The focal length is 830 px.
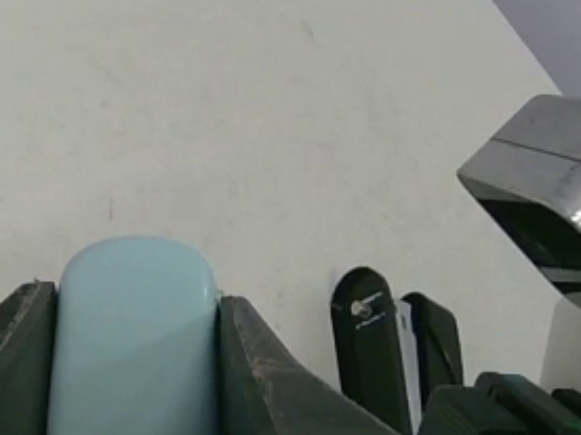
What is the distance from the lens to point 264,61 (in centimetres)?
50.8

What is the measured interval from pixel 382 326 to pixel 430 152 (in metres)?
0.174

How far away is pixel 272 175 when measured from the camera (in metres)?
0.464

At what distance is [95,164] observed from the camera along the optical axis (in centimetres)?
39.7

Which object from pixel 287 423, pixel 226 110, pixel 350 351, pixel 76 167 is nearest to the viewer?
pixel 287 423

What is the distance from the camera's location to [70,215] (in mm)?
374

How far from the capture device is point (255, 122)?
1.566 ft

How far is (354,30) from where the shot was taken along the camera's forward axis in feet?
1.902

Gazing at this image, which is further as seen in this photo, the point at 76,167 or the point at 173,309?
the point at 76,167

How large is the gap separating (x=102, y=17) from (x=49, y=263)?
16.1cm

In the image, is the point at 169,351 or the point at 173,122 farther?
the point at 173,122

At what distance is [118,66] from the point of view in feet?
1.436

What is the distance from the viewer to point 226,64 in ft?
1.601

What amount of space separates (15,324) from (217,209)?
31.1 centimetres

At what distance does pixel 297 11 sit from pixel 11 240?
11.08 inches

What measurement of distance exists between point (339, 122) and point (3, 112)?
21.7 cm

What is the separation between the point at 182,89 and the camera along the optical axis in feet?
1.499

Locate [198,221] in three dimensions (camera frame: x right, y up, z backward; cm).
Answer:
(-4.7, -0.2, -41.7)

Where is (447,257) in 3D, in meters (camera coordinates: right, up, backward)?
(0.092, -0.024, -0.514)

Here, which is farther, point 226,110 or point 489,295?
point 489,295

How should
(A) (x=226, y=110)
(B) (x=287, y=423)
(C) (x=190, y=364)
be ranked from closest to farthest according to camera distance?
(B) (x=287, y=423) → (C) (x=190, y=364) → (A) (x=226, y=110)

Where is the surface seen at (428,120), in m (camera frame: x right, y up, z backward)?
(0.090, 0.065, -0.574)

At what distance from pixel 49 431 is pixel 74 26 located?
35.1cm
